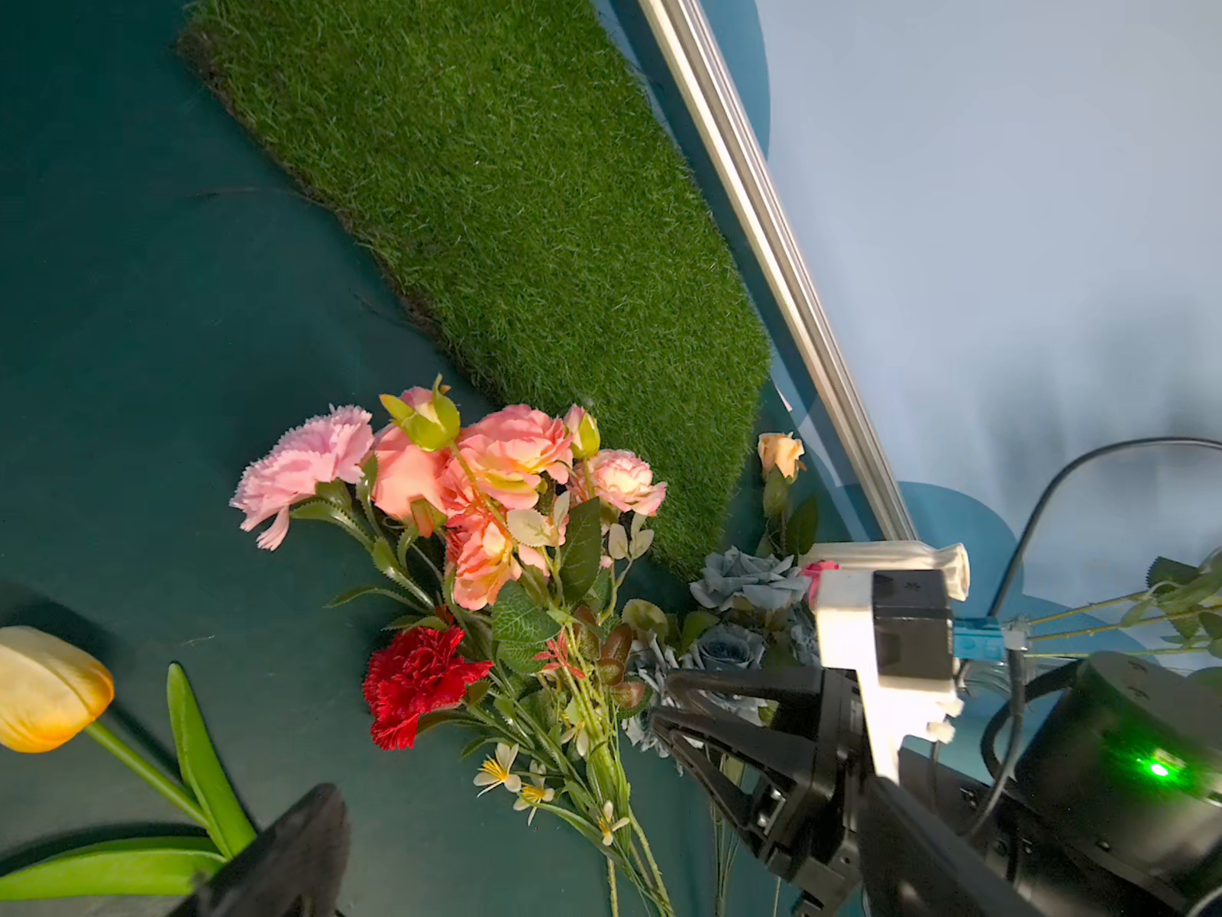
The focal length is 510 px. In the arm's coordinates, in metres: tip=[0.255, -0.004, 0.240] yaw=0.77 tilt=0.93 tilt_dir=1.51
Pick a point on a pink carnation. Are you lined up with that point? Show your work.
Pink carnation: at (318, 453)
Going straight down, the gripper lands at: (286, 641)
Error right in the image ≈ -0.004 m
Error up in the image ≈ 0.081 m
Image right, in the arm's axes = (cos(yaw), sin(yaw)) = (cos(0.77), sin(0.77)) = (0.718, 0.696)
Image up, in the arm's axes = (-sin(yaw), cos(yaw)) = (-0.696, 0.718)
Move = error right × image right + error up × image up = -0.004 × (0.718, 0.696) + 0.081 × (-0.696, 0.718) = (-0.059, 0.055) m
Goal = tip + move = (0.255, -0.004) + (-0.059, 0.055) = (0.196, 0.051) m
Distance to move = √((-0.059)² + 0.055²) = 0.081 m
Lined up (within 0.02 m)? 0.081 ≥ 0.02, so no
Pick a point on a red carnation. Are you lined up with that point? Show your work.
Red carnation: at (421, 679)
Going straight down, the gripper lands at: (286, 641)
Error right in the image ≈ 0.049 m
Error up in the image ≈ -0.018 m
Image right, in the arm's axes = (cos(yaw), sin(yaw)) = (cos(0.77), sin(0.77)) = (0.718, 0.696)
Image up, in the arm's axes = (-sin(yaw), cos(yaw)) = (-0.696, 0.718)
Move = error right × image right + error up × image up = 0.049 × (0.718, 0.696) + (-0.018) × (-0.696, 0.718) = (0.048, 0.021) m
Goal = tip + move = (0.255, -0.004) + (0.048, 0.021) = (0.303, 0.017) m
Distance to move = √(0.048² + 0.021²) = 0.052 m
Lined up (within 0.02 m)? 0.052 ≥ 0.02, so no
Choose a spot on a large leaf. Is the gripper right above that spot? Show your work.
Large leaf: at (140, 864)
Going straight down, the gripper lands at: (286, 641)
Error right in the image ≈ -0.050 m
Error up in the image ≈ -0.081 m
Image right, in the arm's axes = (cos(yaw), sin(yaw)) = (cos(0.77), sin(0.77)) = (0.718, 0.696)
Image up, in the arm's axes = (-sin(yaw), cos(yaw)) = (-0.696, 0.718)
Move = error right × image right + error up × image up = -0.050 × (0.718, 0.696) + (-0.081) × (-0.696, 0.718) = (0.020, -0.093) m
Goal = tip + move = (0.255, -0.004) + (0.020, -0.093) = (0.275, -0.097) m
Distance to move = √(0.020² + (-0.093)²) = 0.095 m
Lined up (within 0.02 m)? 0.095 ≥ 0.02, so no
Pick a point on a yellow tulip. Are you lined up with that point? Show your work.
Yellow tulip: at (33, 689)
Going straight down, the gripper lands at: (286, 641)
Error right in the image ≈ -0.084 m
Error up in the image ≈ -0.005 m
Image right, in the arm's axes = (cos(yaw), sin(yaw)) = (cos(0.77), sin(0.77)) = (0.718, 0.696)
Image up, in the arm's axes = (-sin(yaw), cos(yaw)) = (-0.696, 0.718)
Move = error right × image right + error up × image up = -0.084 × (0.718, 0.696) + (-0.005) × (-0.696, 0.718) = (-0.057, -0.062) m
Goal = tip + move = (0.255, -0.004) + (-0.057, -0.062) = (0.198, -0.066) m
Distance to move = √((-0.057)² + (-0.062)²) = 0.084 m
Lined up (within 0.02 m)? 0.084 ≥ 0.02, so no
